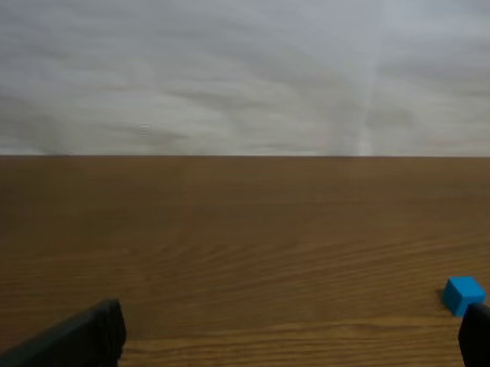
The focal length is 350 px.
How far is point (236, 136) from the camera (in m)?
0.625
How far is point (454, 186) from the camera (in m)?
0.603
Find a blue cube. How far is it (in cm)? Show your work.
Position in the image: (464, 293)
Edge pixels: (446, 305), (476, 283)
Span in pixels = √((476 − 446)² + (305 − 283)²) = 37 px
True span ≈ 3.7 cm
Distance = focal length × true span ÷ span in pixels = 350 × 3.7 ÷ 37 = 35.0 cm
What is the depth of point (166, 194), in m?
0.506
